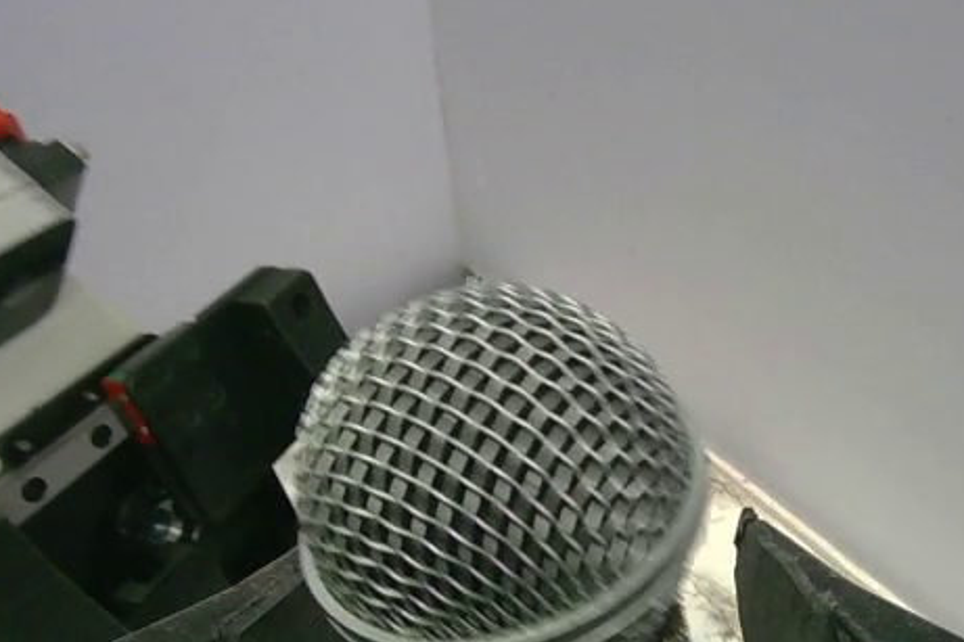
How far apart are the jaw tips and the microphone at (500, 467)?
0.063m
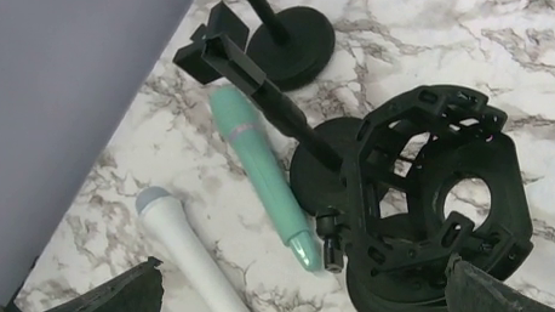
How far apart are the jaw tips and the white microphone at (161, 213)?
0.401m
